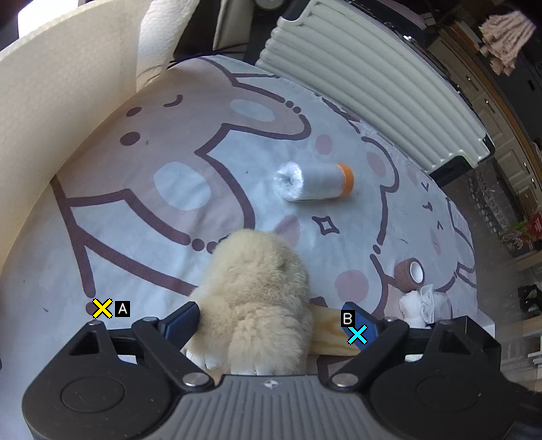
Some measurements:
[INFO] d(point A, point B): 8 inches
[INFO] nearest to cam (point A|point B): Point B
